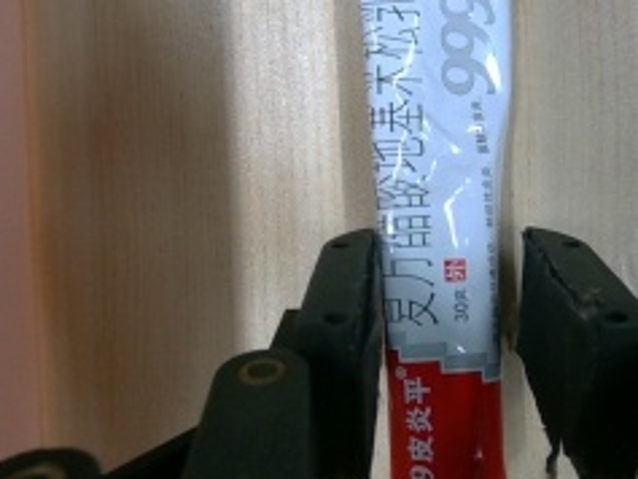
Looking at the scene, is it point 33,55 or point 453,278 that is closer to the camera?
point 453,278

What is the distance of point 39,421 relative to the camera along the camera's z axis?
134mm

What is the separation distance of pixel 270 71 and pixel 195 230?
0.122 feet

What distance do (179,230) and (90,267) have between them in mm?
22

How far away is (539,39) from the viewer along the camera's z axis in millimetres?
112

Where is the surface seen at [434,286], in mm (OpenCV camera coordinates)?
(17, 7, 85)

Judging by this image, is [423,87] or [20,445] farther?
[20,445]

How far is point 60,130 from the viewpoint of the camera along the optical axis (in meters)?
0.136

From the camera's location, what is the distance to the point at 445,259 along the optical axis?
0.278 ft

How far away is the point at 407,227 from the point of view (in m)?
0.086

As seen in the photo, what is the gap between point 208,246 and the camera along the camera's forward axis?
12.8 centimetres

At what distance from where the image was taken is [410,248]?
0.086 meters

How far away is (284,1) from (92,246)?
0.218 ft

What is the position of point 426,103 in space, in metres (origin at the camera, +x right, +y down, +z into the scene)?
(0.016, -0.020, 0.085)

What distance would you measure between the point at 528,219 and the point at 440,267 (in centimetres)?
3.7

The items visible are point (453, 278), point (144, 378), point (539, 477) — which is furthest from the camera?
point (144, 378)

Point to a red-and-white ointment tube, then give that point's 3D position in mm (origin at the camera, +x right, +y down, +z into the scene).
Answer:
[442, 222], at (18, -3, 85)

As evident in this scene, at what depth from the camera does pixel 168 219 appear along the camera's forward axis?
0.130 meters
